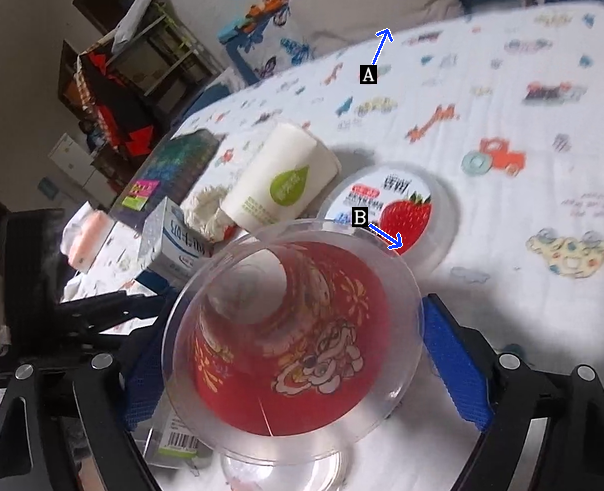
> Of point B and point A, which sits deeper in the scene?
point A
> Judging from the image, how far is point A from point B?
roughly 37.9 inches
